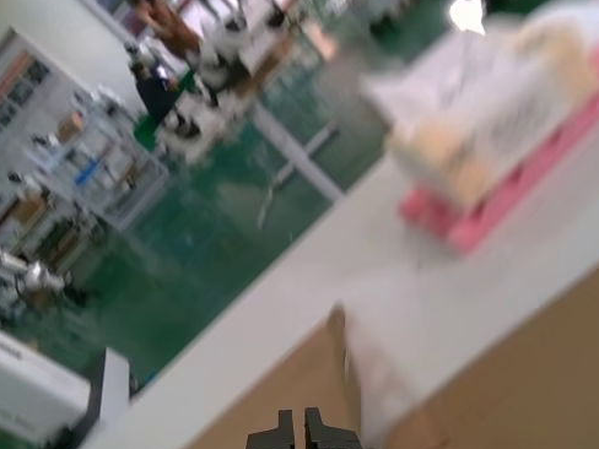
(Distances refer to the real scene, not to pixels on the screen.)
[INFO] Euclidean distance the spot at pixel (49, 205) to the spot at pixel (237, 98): 5.09 m
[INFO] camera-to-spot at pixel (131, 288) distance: 4.21 m
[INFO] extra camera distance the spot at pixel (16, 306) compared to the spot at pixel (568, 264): 5.21 m
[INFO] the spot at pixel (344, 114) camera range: 3.16 m
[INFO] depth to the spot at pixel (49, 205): 5.97 m
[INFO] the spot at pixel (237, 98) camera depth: 1.81 m
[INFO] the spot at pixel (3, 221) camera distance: 6.02 m
